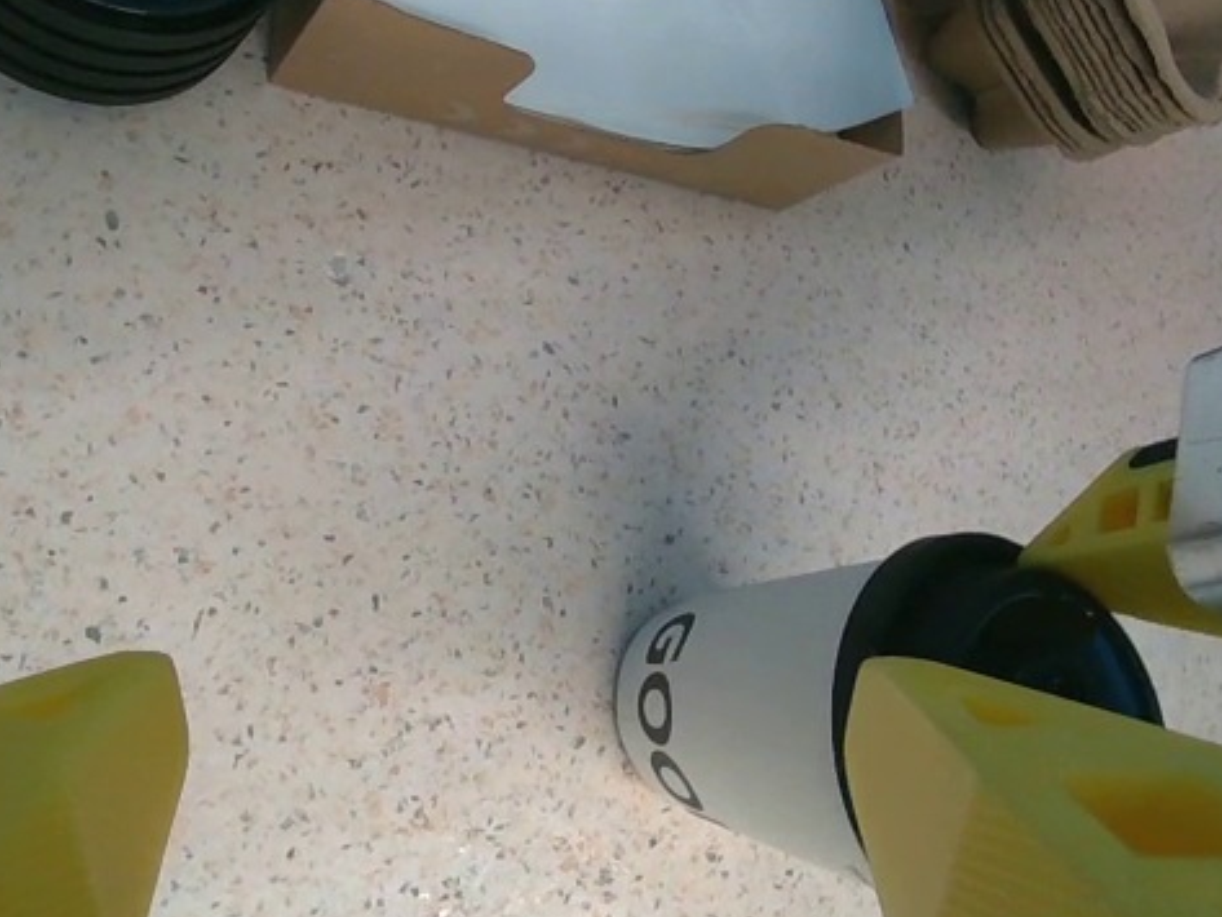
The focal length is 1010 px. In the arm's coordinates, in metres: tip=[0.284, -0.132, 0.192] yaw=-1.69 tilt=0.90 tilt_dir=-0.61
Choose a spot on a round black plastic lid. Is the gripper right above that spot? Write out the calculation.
Round black plastic lid: pixel (972, 605)
Going straight down, the gripper lands at: (139, 660)
Error right in the image ≈ 0.145 m
Error up in the image ≈ 0.013 m
Image right, in the arm's axes = (cos(yaw), sin(yaw)) = (cos(-1.69), sin(-1.69)) = (-0.119, -0.993)
Image up, in the arm's axes = (-sin(yaw), cos(yaw)) = (0.993, -0.119)
Move = error right × image right + error up × image up = 0.145 × (-0.119, -0.993) + 0.013 × (0.993, -0.119) = (-0.004, -0.146) m
Goal = tip + move = (0.284, -0.132) + (-0.004, -0.146) = (0.280, -0.278) m
Length of the move = √((-0.004)² + (-0.146)²) = 0.146 m
Lined up (within 0.02 m)? 0.146 ≥ 0.02, so no
